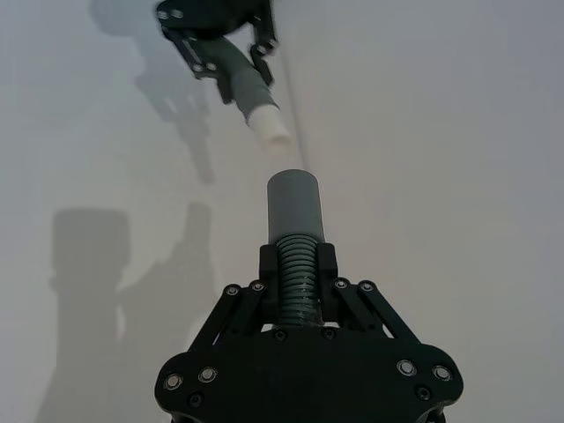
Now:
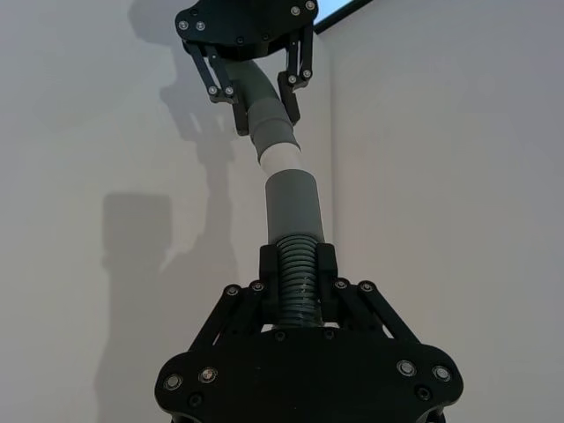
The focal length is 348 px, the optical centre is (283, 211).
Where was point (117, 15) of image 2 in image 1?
[79, 14]
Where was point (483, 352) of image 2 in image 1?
[451, 262]
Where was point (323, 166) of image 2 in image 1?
[289, 132]
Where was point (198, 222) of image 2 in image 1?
[193, 194]
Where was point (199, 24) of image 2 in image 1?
[176, 12]
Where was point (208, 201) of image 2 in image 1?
[197, 175]
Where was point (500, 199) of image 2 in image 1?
[445, 133]
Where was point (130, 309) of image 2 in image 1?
[154, 276]
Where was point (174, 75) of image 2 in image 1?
[142, 65]
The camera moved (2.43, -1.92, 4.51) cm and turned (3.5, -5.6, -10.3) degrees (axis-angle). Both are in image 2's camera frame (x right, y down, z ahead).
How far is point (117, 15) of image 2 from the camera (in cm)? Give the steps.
In image 1: (79, 14)
Lens distortion: small
Without the rotation = (79, 14) rotated by (-3.5, 5.6, 10.3) degrees = (161, 22)
Parallax in x = 161 - 117 = 44 px
Pixels from centre = 161 - 283 = -122 px
Depth = (focal length * move right - pixels from centre * move ahead) / parallax = (348 * 2.43 - (-122) * 4.51) / 44 = (845.64 - (-550.22)) / 44 = 1395.86 / 44 = 31.7 cm
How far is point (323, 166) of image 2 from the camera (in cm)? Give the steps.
In image 1: (289, 132)
Lens distortion: small
Without the rotation = (289, 132) rotated by (-3.5, 5.6, 10.3) degrees = (335, 159)
Parallax in x = 335 - 323 = 12 px
Pixels from centre = 335 - 283 = 52 px
Depth = (focal length * move right - pixels from centre * move ahead) / parallax = (348 * 2.43 - 52 * 4.51) / 12 = (845.64 - 234.52) / 12 = 611.12 / 12 = 50.9 cm
